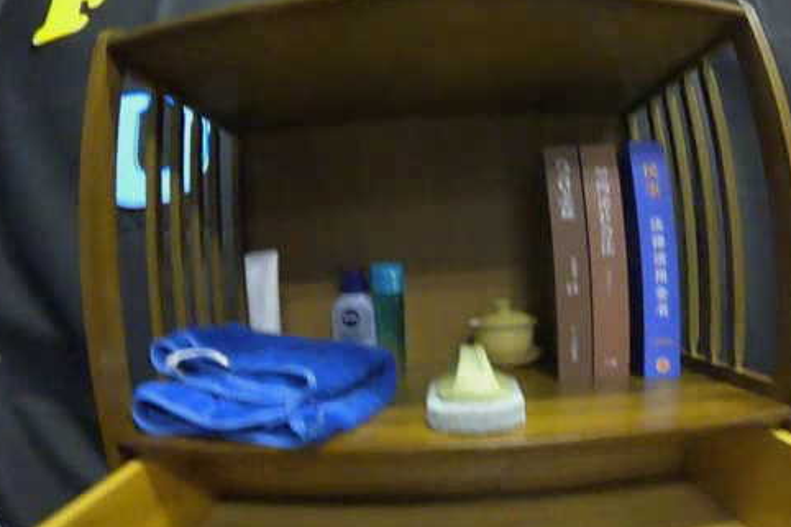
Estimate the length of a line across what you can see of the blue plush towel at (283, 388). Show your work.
Physical size: about 19.0 cm
Opposite edges: (163, 375), (390, 400)
Apparent size = sqrt((390 - 163)^2 + (400 - 375)^2) = 228 px
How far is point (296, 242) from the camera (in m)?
0.68
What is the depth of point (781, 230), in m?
0.33
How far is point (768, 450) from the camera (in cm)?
33.9
